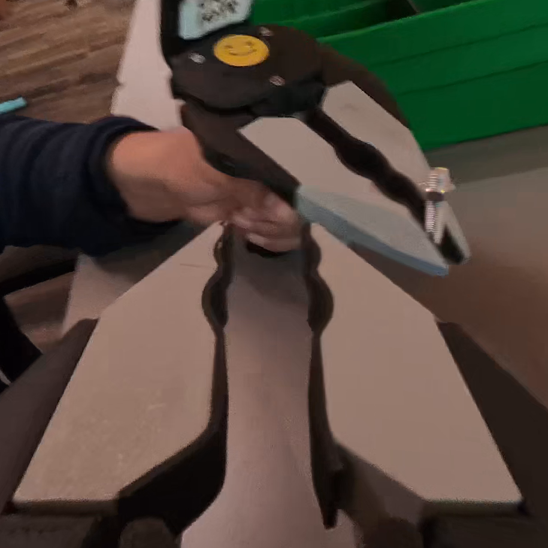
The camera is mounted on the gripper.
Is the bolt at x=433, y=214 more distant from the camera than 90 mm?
yes
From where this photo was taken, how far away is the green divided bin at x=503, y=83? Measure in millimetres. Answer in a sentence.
The green divided bin at x=503, y=83 has a depth from the camera of 325 mm.
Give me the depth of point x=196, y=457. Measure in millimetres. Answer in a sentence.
The camera sees point x=196, y=457 at a depth of 70 mm.
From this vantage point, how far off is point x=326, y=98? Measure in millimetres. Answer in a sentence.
The camera is separated from point x=326, y=98 by 220 mm.
